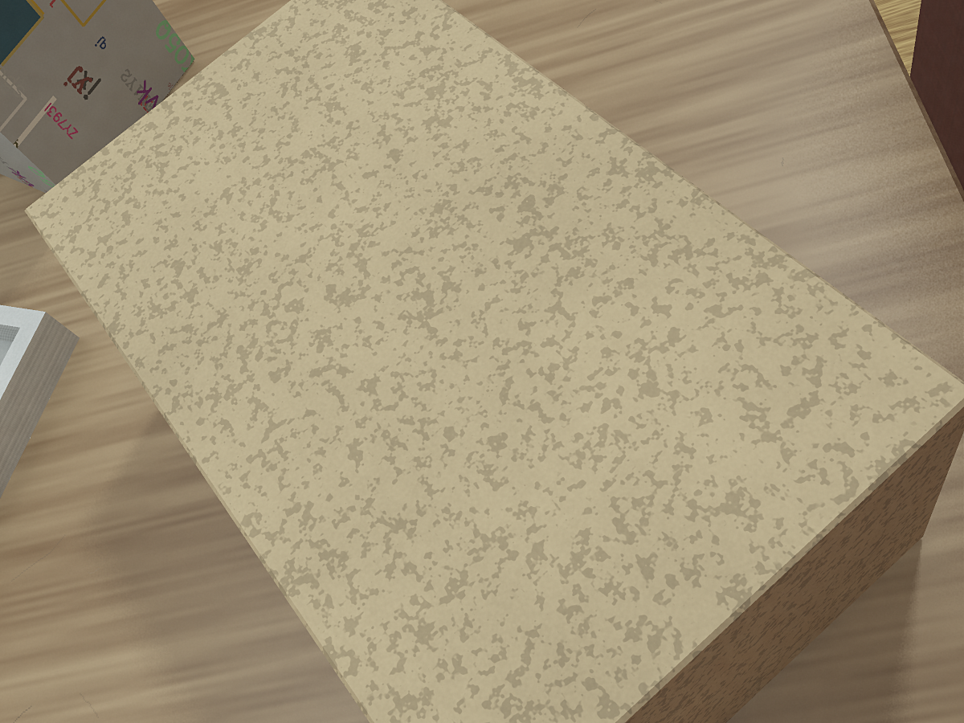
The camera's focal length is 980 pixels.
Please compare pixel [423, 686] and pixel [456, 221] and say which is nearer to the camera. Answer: Pixel [423, 686].
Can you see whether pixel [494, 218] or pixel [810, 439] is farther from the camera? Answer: Pixel [494, 218].
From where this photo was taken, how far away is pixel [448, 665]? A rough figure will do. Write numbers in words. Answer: Six inches.
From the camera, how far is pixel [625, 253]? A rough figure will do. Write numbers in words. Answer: Seven inches.
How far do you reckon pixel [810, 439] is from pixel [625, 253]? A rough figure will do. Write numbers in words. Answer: Two inches.
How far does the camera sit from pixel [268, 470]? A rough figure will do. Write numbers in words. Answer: Seven inches.
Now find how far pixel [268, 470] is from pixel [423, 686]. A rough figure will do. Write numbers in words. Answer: Two inches.
